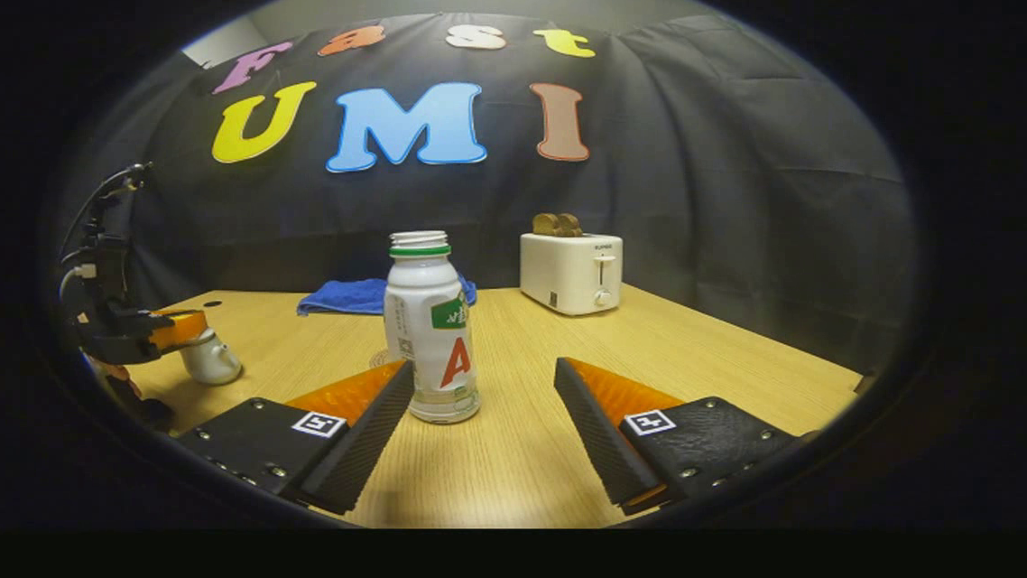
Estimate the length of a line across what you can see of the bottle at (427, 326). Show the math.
Physical span ~ 5.1 cm
Opposite edges: (386, 332), (468, 322)
Apparent span = sqrt((468 - 386)**2 + (332 - 322)**2) = 83 px
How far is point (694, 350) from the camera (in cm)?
28.2
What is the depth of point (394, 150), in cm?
57.2
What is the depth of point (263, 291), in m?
0.64
